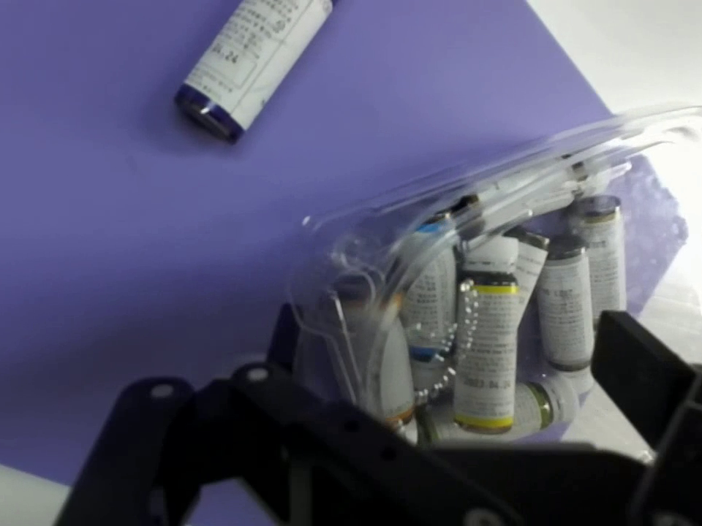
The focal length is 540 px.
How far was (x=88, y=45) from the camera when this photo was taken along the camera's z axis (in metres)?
0.169

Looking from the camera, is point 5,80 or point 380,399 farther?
point 380,399

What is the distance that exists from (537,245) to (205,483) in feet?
0.561

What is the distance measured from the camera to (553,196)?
0.228 metres

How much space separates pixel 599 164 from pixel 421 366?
0.396 ft

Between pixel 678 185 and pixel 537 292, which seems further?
pixel 678 185

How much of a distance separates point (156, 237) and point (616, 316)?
0.494 ft

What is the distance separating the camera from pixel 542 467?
0.091 m

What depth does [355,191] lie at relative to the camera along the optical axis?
0.712ft

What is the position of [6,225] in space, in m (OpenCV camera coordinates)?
(-0.110, -0.012, 0.172)

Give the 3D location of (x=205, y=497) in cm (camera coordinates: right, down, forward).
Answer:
(-6.1, 9.8, 22.4)

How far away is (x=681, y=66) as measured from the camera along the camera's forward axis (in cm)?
27.5

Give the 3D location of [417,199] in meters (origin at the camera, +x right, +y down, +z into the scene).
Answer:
(0.028, -0.027, 0.229)

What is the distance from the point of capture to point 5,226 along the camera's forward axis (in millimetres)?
172

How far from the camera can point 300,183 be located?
0.679ft

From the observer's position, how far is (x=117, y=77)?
174 mm

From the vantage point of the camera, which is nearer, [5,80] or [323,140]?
[5,80]

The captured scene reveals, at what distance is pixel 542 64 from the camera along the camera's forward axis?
0.239 m

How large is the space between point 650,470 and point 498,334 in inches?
5.26

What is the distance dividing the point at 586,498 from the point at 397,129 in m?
0.163

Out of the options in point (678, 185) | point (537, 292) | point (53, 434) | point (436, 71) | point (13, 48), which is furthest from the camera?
point (678, 185)

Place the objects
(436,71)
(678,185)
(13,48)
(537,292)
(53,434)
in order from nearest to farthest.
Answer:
1. (13,48)
2. (53,434)
3. (436,71)
4. (537,292)
5. (678,185)

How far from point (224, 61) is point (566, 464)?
5.61 inches
